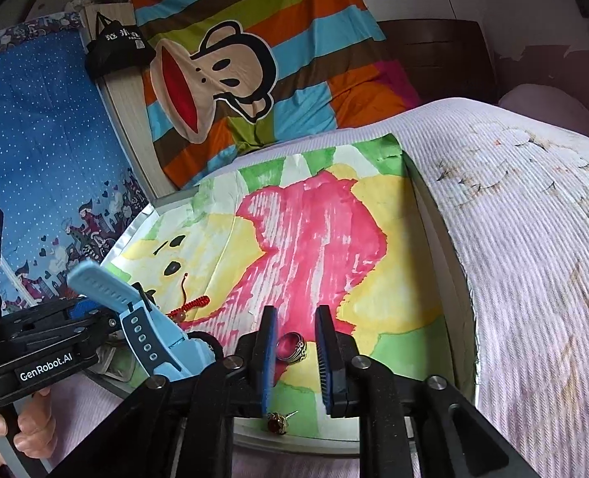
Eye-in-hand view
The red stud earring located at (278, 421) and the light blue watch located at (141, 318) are 9 centimetres apart.
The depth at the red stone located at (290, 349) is 15 centimetres.
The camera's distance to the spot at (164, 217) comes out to 33 centimetres.
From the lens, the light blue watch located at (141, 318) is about 12 centimetres away.
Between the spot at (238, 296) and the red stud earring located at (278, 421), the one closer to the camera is the red stud earring located at (278, 421).
